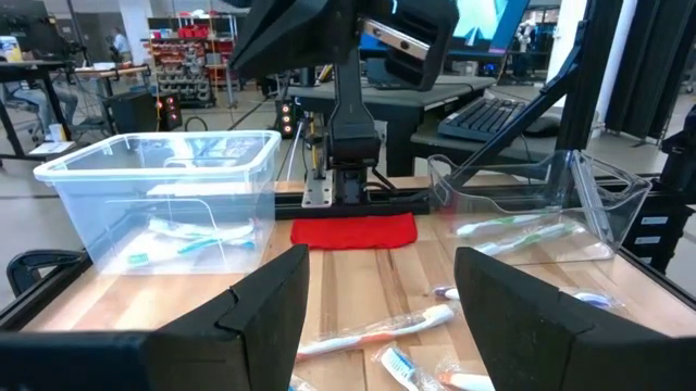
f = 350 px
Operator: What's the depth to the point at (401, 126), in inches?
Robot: Maybe 33.5 inches.
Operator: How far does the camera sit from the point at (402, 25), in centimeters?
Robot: Depth: 22.2 centimeters.
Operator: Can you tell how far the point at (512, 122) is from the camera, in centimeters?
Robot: Estimated at 56.5 centimeters.
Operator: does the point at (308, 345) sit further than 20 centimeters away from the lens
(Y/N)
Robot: Y.
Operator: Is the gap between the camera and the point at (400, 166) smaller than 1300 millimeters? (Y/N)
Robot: Y.
